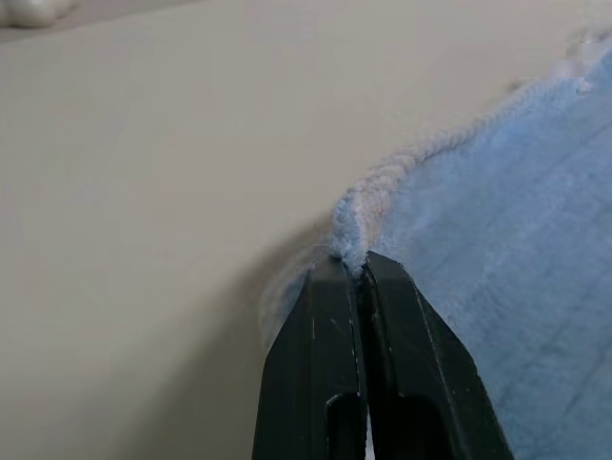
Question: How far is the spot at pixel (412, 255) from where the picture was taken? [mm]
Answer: Close to 121 millimetres.

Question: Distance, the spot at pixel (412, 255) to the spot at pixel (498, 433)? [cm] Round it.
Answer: Just about 7 centimetres.

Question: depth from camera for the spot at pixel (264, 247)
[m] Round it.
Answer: The depth is 0.14 metres.

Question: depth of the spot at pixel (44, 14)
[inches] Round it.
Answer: Its depth is about 13 inches.

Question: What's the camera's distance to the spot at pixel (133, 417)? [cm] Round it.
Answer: 10 centimetres, roughly.

